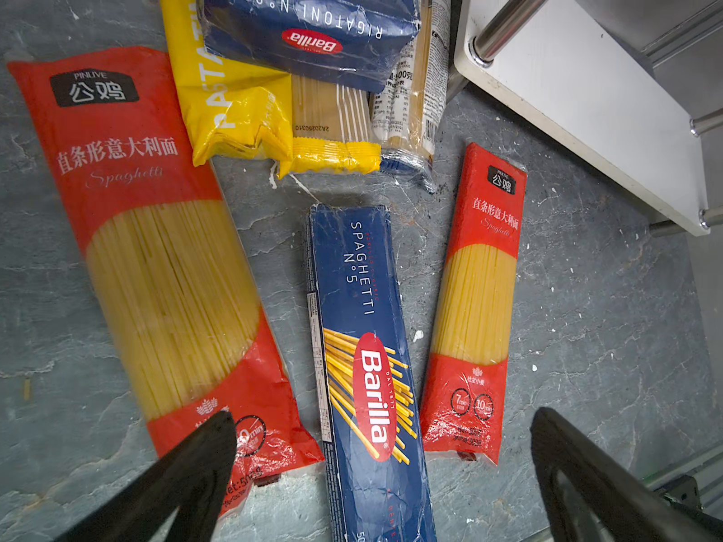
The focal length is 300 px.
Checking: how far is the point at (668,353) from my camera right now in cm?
Relative to the camera, the point at (668,353) sits at a depth of 45.3 centimeters.

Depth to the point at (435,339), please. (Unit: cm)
Measured from the camera, the point at (435,339) is 28.1 centimeters away.

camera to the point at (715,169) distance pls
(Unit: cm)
In this image, the depth of the point at (715,169) is roughly 53.2 centimeters.

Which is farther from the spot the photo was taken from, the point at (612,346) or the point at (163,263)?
Checking the point at (612,346) against the point at (163,263), the farther from the camera turns out to be the point at (612,346).

